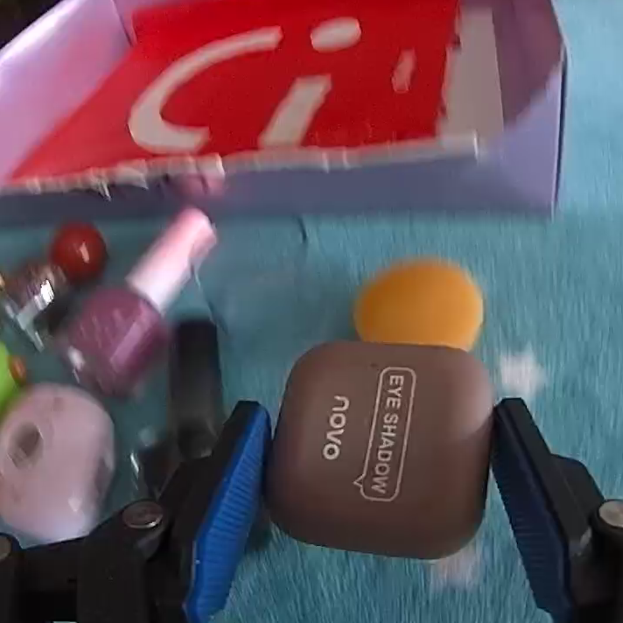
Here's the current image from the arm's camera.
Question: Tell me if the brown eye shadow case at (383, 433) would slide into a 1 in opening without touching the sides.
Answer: nope

